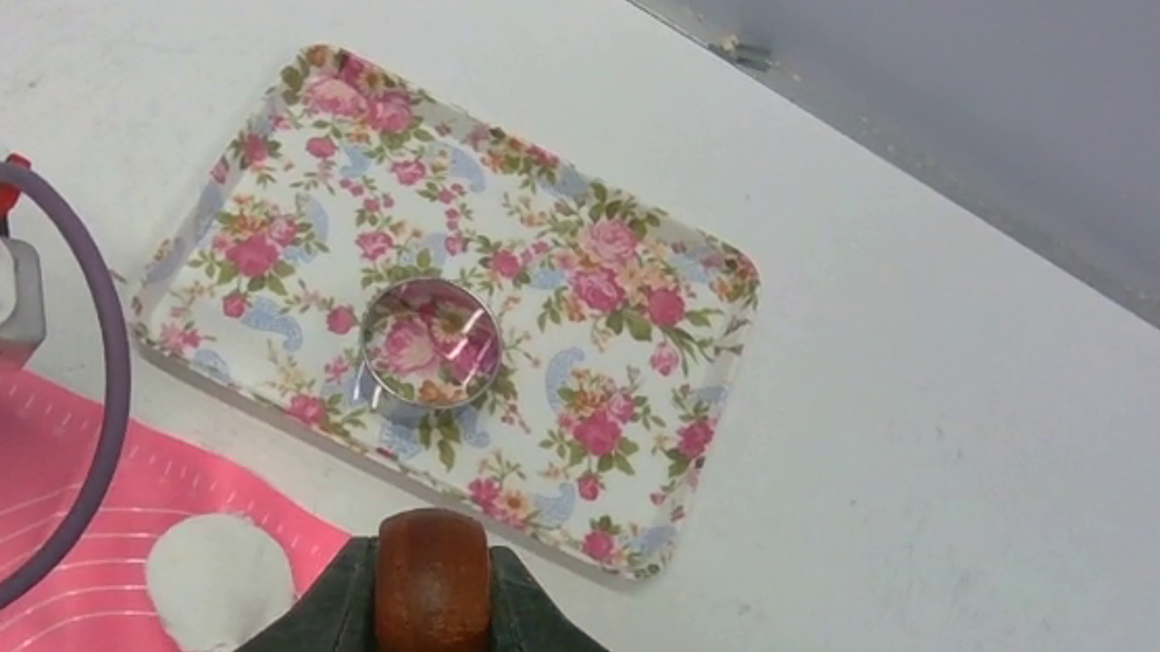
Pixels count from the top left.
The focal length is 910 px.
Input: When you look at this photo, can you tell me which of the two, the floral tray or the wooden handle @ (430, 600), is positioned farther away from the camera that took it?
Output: The more distant is the floral tray.
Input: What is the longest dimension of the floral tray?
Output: Around 29.7 centimetres, longest side.
